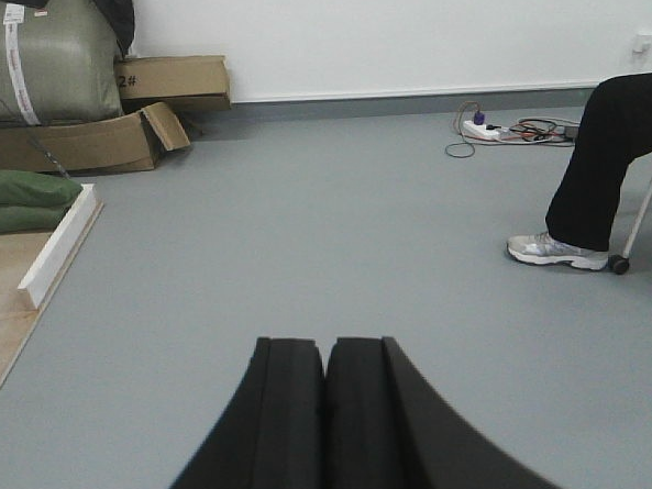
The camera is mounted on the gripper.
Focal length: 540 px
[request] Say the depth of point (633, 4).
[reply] 270 centimeters
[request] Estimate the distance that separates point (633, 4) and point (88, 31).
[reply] 255 centimeters
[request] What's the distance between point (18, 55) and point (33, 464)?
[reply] 163 centimeters
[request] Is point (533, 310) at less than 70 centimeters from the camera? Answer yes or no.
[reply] no
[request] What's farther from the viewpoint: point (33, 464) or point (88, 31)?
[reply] point (88, 31)
